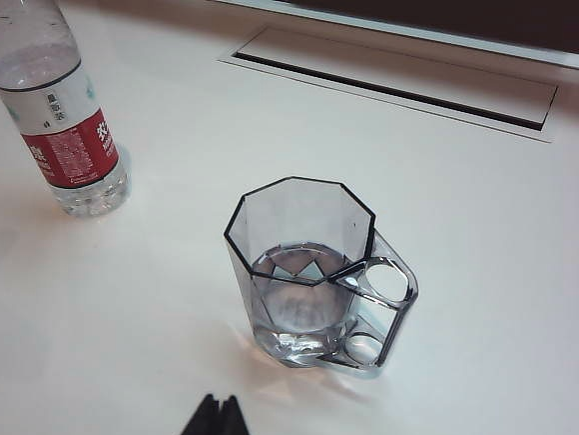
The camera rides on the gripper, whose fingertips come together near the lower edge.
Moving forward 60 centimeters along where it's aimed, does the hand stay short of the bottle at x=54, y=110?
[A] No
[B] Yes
A
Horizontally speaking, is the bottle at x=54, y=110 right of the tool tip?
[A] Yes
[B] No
B
